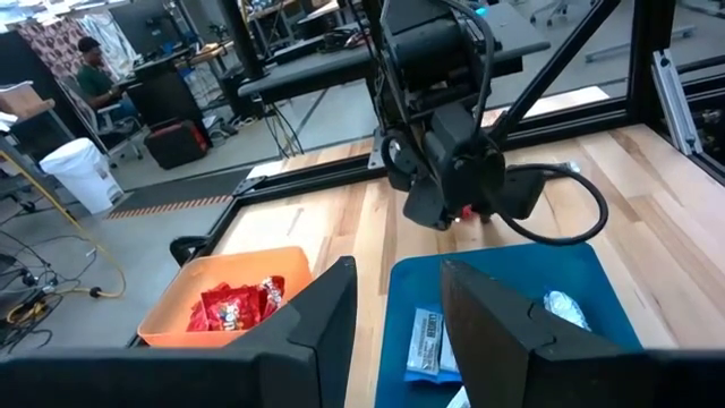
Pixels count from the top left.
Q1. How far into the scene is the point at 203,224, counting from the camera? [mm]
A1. Its depth is about 2752 millimetres.

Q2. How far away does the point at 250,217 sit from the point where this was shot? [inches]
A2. 27.8 inches or so.

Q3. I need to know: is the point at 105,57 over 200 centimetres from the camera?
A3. Yep.

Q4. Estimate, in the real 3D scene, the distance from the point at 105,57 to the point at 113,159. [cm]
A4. Straight line: 134.0 centimetres.

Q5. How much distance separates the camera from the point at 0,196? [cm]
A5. Looks like 389.2 centimetres.

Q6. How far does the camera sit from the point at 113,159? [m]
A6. About 5.037 metres from the camera.

